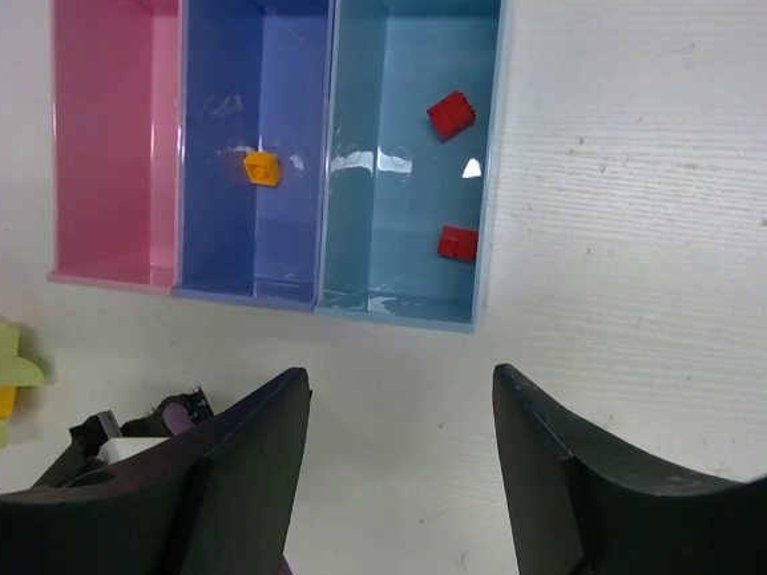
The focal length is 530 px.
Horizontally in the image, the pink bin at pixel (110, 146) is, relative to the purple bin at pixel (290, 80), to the left.
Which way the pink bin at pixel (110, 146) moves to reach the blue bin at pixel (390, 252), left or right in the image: right.
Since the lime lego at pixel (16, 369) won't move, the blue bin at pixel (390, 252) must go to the left in the image to meet it.
